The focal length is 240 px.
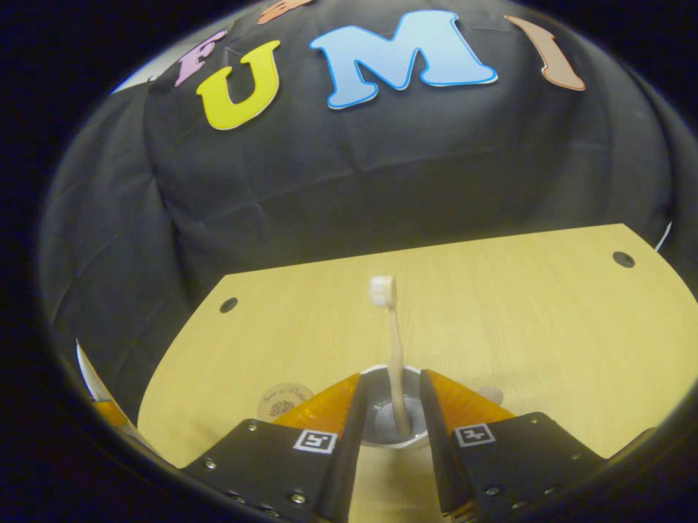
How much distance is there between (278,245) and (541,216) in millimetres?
697

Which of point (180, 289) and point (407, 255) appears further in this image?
point (180, 289)

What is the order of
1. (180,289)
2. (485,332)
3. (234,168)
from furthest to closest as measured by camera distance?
(180,289) > (234,168) > (485,332)

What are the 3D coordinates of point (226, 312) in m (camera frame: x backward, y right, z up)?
(-0.470, -0.275, -0.119)

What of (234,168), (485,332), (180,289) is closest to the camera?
(485,332)

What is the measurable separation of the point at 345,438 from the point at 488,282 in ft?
1.115

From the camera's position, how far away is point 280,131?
1.589ft

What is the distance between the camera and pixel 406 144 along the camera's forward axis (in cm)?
43.1

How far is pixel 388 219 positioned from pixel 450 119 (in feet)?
0.961

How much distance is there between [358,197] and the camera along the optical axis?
532mm

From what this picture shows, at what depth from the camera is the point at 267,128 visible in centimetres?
48.5

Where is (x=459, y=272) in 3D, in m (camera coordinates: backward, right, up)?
(-0.370, 0.185, -0.017)

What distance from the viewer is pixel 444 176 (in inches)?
17.55

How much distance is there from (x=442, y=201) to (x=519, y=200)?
7.02 inches

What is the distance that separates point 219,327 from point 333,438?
0.459m

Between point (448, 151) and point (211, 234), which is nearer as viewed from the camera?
point (448, 151)

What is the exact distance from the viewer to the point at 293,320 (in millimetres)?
376

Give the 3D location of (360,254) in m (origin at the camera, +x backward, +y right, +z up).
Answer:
(-0.617, 0.031, 0.022)

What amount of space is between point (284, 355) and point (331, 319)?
0.310ft

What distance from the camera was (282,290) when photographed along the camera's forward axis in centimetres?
46.9

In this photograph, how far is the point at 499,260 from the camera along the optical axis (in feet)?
1.178

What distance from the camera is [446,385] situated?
0.352ft

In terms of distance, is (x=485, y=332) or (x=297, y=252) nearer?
(x=485, y=332)
